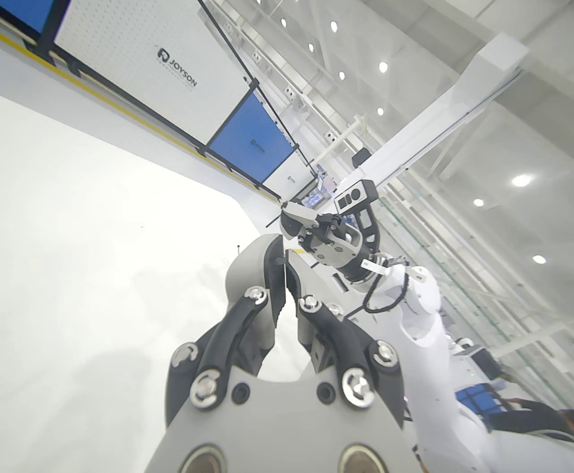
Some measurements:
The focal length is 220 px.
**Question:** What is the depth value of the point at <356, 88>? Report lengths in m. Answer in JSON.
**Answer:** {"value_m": 4.62}

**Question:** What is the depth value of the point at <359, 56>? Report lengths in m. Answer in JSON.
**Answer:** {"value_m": 3.93}

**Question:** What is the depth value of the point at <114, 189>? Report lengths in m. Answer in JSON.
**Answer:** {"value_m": 0.34}

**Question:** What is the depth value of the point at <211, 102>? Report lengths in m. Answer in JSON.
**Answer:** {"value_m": 1.96}

